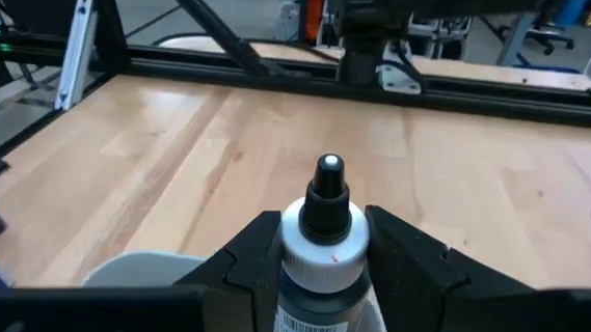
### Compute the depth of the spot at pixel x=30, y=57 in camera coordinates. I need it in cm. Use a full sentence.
In camera coordinates, the spot at pixel x=30, y=57 has a depth of 51.1 centimetres.

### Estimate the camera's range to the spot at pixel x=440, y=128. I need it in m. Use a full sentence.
The camera is separated from the spot at pixel x=440, y=128 by 0.420 metres.

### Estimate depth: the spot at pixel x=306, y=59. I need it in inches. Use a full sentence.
The distance between the lens and the spot at pixel x=306, y=59 is 21.9 inches.

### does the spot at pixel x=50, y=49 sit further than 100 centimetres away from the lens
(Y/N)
N.

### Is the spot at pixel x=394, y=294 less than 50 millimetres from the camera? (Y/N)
N.

